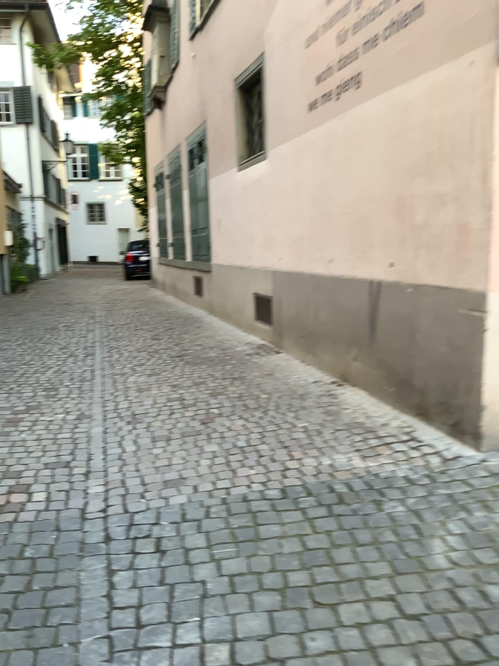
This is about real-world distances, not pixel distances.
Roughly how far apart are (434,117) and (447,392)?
1668 mm

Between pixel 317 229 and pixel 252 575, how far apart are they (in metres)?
3.41

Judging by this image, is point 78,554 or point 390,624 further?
point 78,554

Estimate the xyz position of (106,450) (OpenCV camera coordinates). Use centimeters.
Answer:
(-88, 77, 341)

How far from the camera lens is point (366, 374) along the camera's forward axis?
428cm

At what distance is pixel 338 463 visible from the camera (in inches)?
122

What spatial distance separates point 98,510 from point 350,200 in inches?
117

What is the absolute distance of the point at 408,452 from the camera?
10.3ft

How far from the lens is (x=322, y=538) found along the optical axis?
2.34 metres

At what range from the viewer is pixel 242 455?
3275 mm

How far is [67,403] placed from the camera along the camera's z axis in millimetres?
4336

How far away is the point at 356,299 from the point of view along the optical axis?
441cm

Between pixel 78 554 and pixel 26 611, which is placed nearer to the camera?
pixel 26 611

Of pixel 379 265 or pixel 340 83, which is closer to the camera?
pixel 379 265

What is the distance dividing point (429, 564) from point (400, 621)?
35 cm

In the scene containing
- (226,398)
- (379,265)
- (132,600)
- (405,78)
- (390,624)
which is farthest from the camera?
(226,398)

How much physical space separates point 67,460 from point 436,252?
2548 mm

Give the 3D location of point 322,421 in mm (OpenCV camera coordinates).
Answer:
(505, 654, 3770)

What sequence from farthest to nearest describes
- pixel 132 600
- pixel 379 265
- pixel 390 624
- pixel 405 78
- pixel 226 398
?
1. pixel 226 398
2. pixel 379 265
3. pixel 405 78
4. pixel 132 600
5. pixel 390 624

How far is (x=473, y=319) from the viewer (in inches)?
123

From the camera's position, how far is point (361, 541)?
2303 mm

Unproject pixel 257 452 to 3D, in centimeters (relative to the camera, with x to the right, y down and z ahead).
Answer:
(5, 76, 331)

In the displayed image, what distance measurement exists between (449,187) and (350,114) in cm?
138
